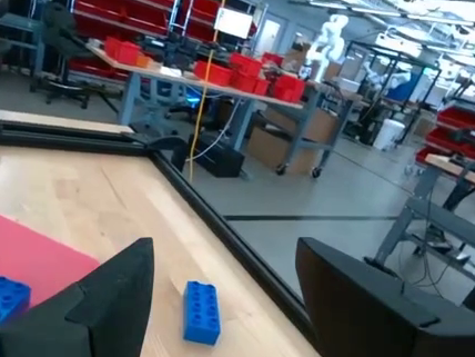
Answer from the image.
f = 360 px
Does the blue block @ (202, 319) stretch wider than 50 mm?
no
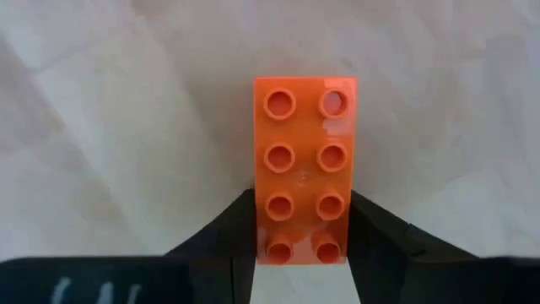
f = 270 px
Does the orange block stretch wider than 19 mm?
yes
